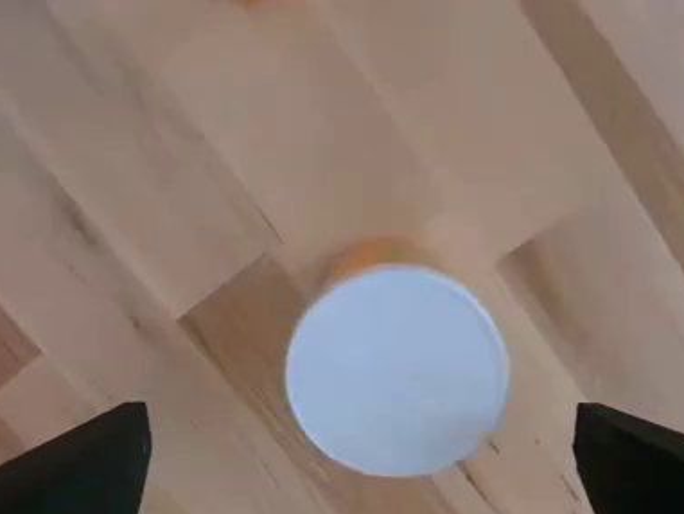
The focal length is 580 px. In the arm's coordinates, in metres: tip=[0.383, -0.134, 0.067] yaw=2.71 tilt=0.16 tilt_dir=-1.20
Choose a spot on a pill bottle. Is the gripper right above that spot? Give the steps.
Pill bottle: pixel (395, 367)
Going straight down, the gripper lands at: (371, 405)
Gap right in the image ~ 0.005 m
Gap up in the image ~ 0.009 m
Image right, in the arm's axes = (cos(yaw), sin(yaw)) = (cos(2.71), sin(2.71)) = (-0.908, 0.418)
Image up, in the arm's axes = (-sin(yaw), cos(yaw)) = (-0.418, -0.908)
Move = gap right * image right + gap up * image up = 0.005 * (-0.908, 0.418) + 0.009 * (-0.418, -0.908) = (-0.008, -0.006) m
Goal = tip + move = (0.383, -0.134) + (-0.008, -0.006) = (0.375, -0.140) m
Distance to move = sqrt((-0.008)**2 + (-0.006)**2) = 0.010 m
Lined up (within 0.02 m)? 0.010 < 0.02, so yes
